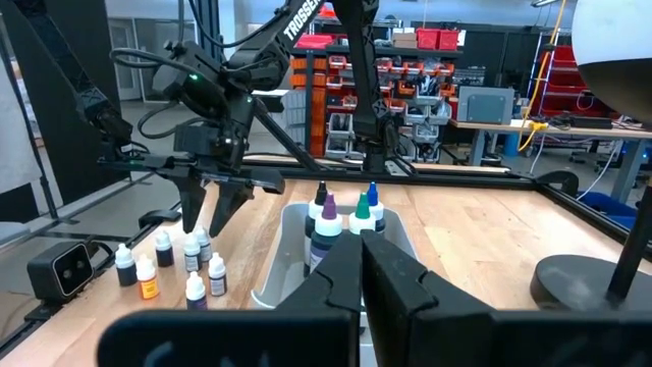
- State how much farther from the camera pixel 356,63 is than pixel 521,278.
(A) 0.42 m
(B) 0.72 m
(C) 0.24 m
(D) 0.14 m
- (C)
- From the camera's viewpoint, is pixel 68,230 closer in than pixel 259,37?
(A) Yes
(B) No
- (B)
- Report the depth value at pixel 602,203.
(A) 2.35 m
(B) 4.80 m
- (A)
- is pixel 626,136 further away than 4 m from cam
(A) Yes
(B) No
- (B)
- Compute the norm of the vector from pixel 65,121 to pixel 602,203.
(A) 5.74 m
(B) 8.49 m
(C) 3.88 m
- (C)
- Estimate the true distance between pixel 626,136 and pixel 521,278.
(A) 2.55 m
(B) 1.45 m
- (A)
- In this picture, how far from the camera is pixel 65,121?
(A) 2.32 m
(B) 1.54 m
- (A)
